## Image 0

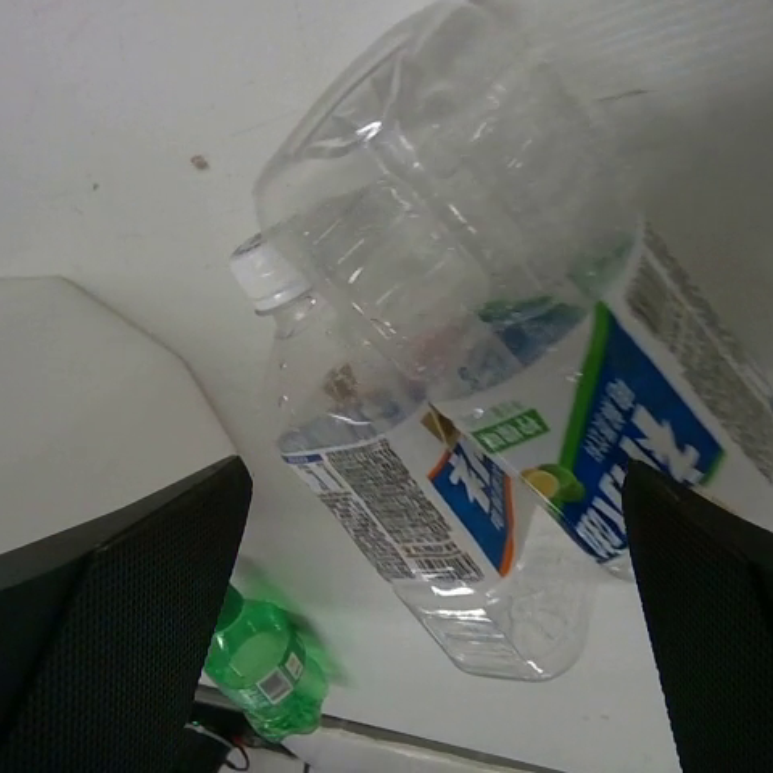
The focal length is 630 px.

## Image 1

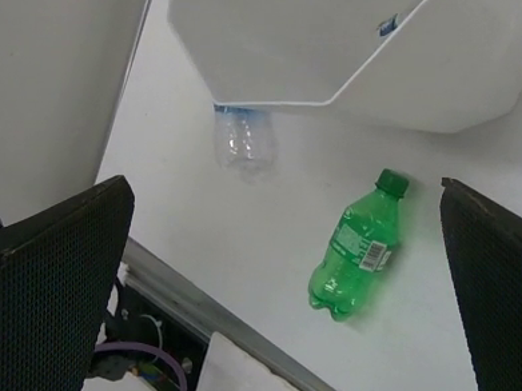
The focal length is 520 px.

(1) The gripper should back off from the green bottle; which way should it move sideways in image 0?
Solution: Right
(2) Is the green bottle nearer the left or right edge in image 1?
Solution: Right
